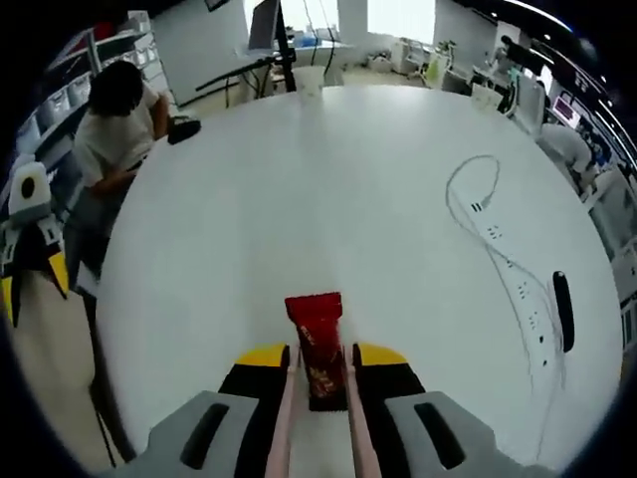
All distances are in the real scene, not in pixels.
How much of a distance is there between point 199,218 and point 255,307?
0.147m

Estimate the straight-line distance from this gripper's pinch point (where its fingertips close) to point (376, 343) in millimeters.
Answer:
53

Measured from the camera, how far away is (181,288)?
0.193 metres

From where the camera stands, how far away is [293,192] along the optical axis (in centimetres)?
24.8

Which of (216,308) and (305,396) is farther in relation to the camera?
(216,308)

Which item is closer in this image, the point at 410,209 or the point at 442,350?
the point at 442,350

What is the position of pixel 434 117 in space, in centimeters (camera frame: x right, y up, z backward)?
(25.3, 29.2, -35.9)

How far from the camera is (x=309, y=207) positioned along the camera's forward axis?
0.770ft

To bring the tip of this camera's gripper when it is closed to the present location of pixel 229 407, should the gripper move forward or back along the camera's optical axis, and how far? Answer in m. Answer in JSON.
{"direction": "back", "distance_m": 0.080}

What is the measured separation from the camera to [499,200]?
0.230 m

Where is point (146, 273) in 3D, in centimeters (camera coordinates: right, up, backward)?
(-22.9, -3.5, -20.4)

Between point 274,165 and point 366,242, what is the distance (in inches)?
6.80

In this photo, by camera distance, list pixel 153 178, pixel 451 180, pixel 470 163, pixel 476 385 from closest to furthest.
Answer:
pixel 476 385, pixel 451 180, pixel 470 163, pixel 153 178

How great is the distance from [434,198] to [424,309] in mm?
141

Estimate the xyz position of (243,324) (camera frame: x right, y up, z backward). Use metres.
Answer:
(-0.071, -0.070, -0.173)

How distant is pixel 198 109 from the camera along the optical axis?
2548mm

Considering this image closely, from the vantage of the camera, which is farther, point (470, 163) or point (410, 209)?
point (470, 163)

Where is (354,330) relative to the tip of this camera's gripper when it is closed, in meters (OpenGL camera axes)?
(0.016, -0.015, -0.039)

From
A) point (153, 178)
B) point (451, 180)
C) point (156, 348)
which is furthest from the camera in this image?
point (153, 178)

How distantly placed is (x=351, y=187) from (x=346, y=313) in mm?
148

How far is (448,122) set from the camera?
1.144ft

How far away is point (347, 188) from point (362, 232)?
6.5cm

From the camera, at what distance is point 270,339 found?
0.165 meters

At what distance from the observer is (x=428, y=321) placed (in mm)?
164

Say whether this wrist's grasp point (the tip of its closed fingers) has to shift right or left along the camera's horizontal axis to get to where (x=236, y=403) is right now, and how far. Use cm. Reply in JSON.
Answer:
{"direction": "left", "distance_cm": 3.9}

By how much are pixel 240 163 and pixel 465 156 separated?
377 millimetres

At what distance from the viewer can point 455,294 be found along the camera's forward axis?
0.567 feet
